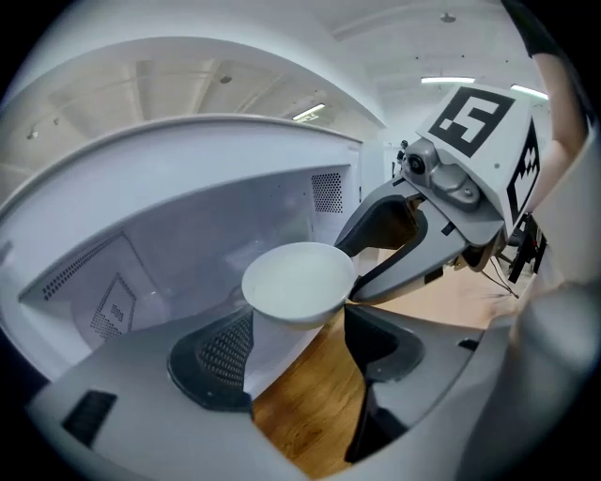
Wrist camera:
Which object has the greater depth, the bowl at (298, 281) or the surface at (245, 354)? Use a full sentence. Of the pair the bowl at (298, 281) and the surface at (245, 354), the one farther out is the bowl at (298, 281).
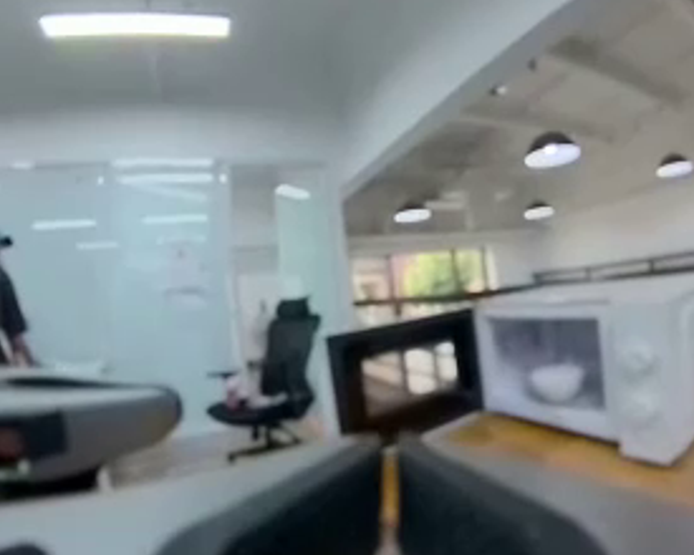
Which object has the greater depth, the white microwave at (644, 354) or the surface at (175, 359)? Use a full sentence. Of the pair the white microwave at (644, 354) and the surface at (175, 359), the one farther out is the surface at (175, 359).
